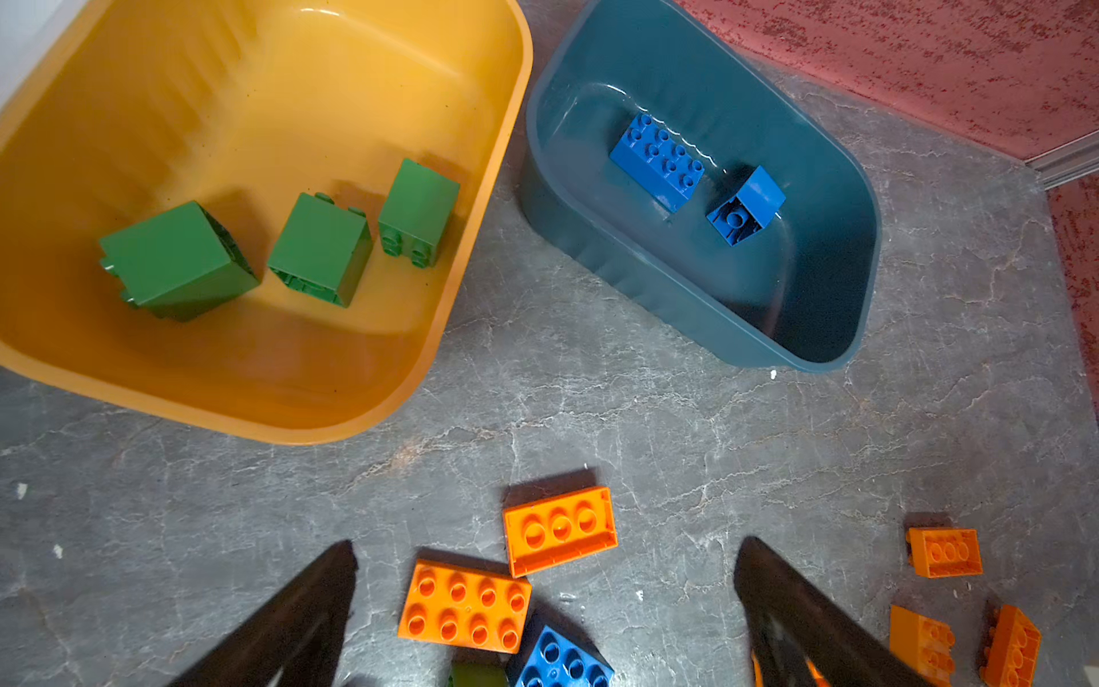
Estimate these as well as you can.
### How long is it, the orange lego near (x=463, y=607)? Say it as you would aloud.
six centimetres

### Please identify which of the yellow tub and the chunky green lego near (x=177, y=261) is nearest the camera.
the chunky green lego

